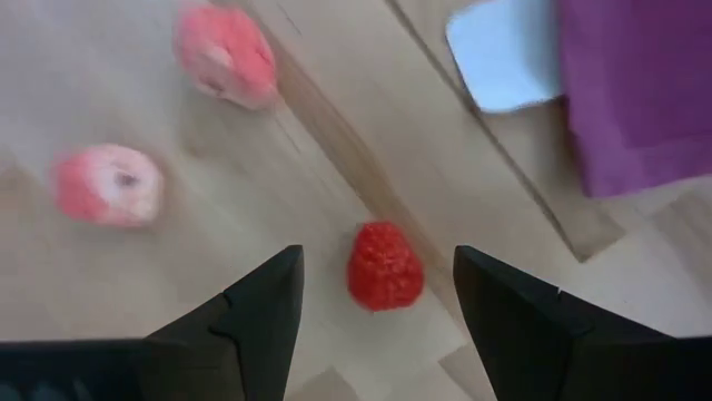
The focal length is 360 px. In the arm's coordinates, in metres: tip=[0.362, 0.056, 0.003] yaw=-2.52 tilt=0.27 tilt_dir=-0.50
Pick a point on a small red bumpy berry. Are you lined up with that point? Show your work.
Small red bumpy berry: at (384, 272)
Where the gripper would land: (391, 260)
Error right in the picture ≈ -0.002 m
Error up in the picture ≈ -0.001 m
Picture right, in the arm's axes = (cos(yaw), sin(yaw)) = (cos(-2.52), sin(-2.52)) = (-0.813, -0.582)
Picture up, in the arm's axes = (-sin(yaw), cos(yaw)) = (0.582, -0.813)
Move = error right × picture right + error up × picture up = -0.002 × (-0.813, -0.582) + (-0.001) × (0.582, -0.813) = (0.001, 0.002) m
New position = tip + move = (0.362, 0.056) + (0.001, 0.002) = (0.363, 0.058) m
Length of the move = √(0.001² + 0.002²) = 0.002 m
Lined up (within 0.02 m)? 0.002 < 0.02, so yes
